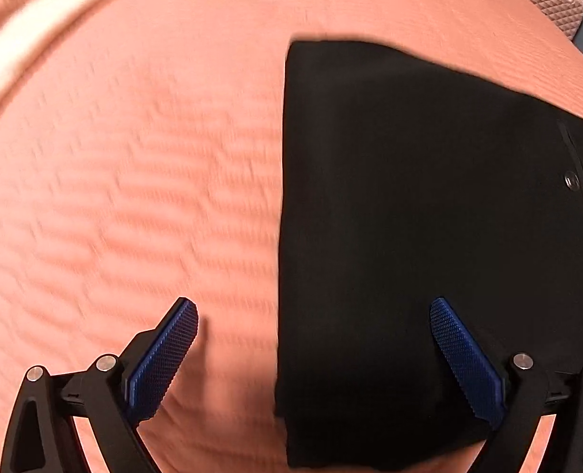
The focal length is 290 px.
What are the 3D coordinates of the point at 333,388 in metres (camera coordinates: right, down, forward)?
(0.016, 0.062, 0.108)

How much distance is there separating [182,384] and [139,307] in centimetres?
4.2

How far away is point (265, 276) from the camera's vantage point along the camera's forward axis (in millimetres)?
133

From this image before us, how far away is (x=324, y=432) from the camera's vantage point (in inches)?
3.99

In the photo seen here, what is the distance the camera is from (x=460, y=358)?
82 mm

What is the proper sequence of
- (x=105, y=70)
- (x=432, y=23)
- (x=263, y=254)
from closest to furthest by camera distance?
(x=263, y=254)
(x=105, y=70)
(x=432, y=23)

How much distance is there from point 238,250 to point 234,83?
13.0cm

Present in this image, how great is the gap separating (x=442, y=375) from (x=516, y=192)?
0.123 metres

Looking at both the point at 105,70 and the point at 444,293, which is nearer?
the point at 444,293

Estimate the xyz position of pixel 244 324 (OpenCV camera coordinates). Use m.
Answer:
(-0.020, 0.038, 0.123)

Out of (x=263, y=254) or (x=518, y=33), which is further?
(x=518, y=33)

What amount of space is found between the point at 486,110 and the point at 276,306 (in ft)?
0.672

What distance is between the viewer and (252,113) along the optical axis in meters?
0.177

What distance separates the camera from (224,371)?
114 mm

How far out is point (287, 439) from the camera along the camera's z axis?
0.102 m

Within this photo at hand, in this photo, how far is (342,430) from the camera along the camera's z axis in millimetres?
101

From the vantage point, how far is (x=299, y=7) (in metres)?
0.257

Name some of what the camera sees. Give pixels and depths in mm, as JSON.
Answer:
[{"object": "salmon bedspread", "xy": [122, 184], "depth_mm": 155}]
